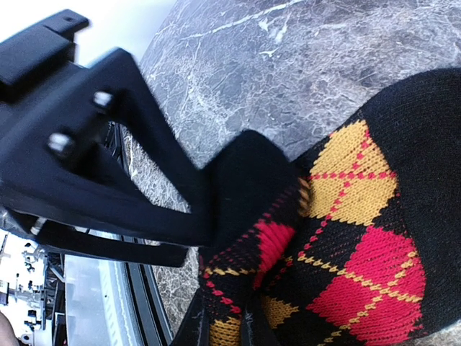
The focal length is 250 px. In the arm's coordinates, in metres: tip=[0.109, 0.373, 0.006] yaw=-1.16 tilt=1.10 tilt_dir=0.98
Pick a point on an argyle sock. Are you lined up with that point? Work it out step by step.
Argyle sock: pixel (367, 274)
Going straight down, the gripper lands at: (248, 295)
Gap right in the picture ≈ 0.057 m
Gap up in the picture ≈ 0.007 m
Picture right, in the arm's axes = (cos(yaw), sin(yaw)) = (cos(-1.16), sin(-1.16)) = (0.399, -0.917)
Picture up, in the arm's axes = (-sin(yaw), cos(yaw)) = (0.917, 0.399)
Move = gap right * picture right + gap up * picture up = 0.057 * (0.399, -0.917) + 0.007 * (0.917, 0.399) = (0.029, -0.049) m
Target = tip + move = (0.109, 0.373) + (0.029, -0.049) = (0.138, 0.324) m
Distance to move = sqrt(0.029^2 + (-0.049)^2) = 0.057 m
Lined up (within 0.02 m)? 0.057 >= 0.02, so no
